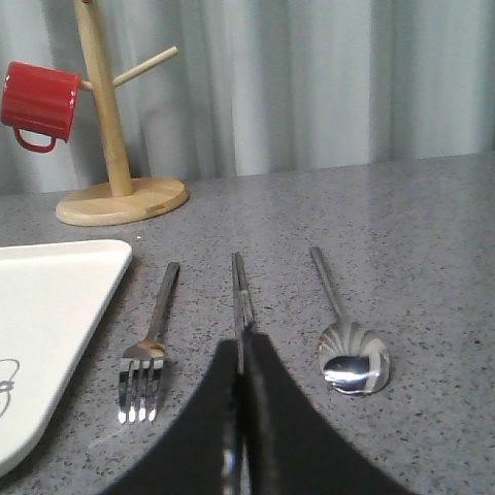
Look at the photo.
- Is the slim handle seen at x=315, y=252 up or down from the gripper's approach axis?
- Move the gripper down.
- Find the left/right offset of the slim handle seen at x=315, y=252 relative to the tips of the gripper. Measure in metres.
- Around 0.060m to the right.
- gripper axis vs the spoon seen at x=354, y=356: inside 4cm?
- No.
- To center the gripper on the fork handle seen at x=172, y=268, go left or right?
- Left.
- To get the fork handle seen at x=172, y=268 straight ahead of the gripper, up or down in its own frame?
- Shift down.
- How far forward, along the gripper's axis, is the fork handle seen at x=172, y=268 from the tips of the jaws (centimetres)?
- I'd say 27.7cm.
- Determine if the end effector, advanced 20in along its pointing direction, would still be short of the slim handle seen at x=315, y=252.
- No.
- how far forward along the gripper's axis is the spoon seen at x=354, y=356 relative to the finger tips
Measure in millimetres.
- Approximately 132mm.
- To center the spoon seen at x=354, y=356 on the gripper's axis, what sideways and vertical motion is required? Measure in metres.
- Shift 0.059m to the right and 0.083m down.
